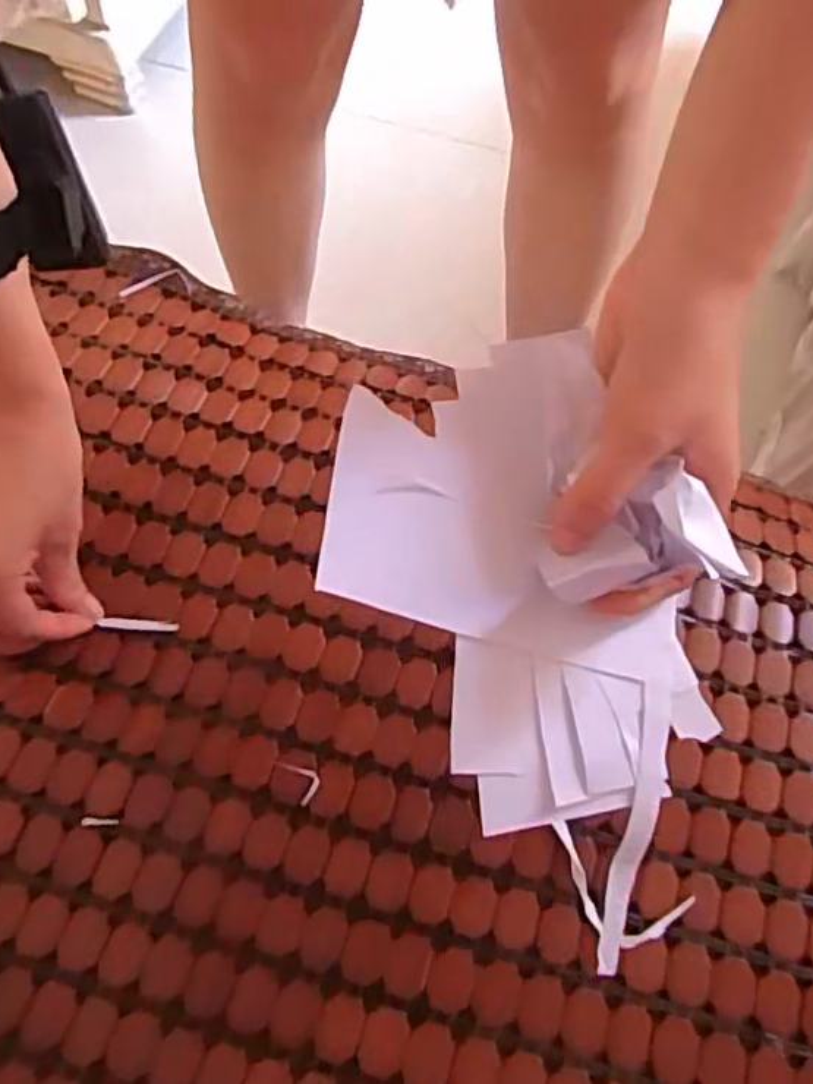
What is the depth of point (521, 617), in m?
0.26
